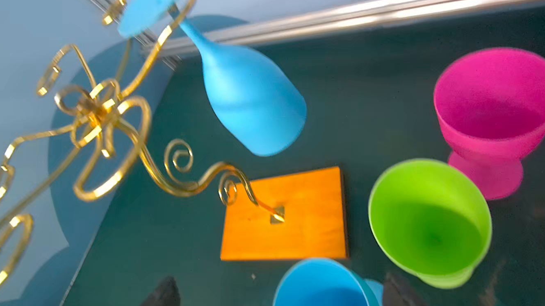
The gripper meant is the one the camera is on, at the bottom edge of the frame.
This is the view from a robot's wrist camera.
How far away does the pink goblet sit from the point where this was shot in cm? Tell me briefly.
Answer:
Estimated at 26.4 centimeters.
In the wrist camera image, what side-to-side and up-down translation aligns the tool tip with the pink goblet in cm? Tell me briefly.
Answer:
21.8 centimeters right and 0.1 centimeters up, roughly.
